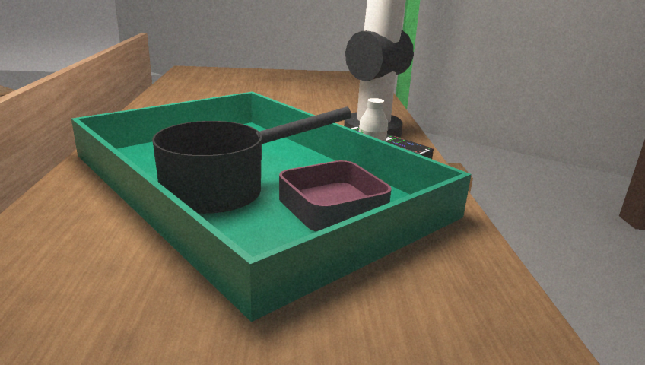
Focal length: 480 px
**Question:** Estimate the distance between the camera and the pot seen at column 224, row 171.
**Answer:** 71.7 cm

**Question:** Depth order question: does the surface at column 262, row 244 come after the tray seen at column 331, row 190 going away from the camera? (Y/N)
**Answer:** N

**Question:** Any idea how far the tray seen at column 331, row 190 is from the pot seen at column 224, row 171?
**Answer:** 19.6 cm

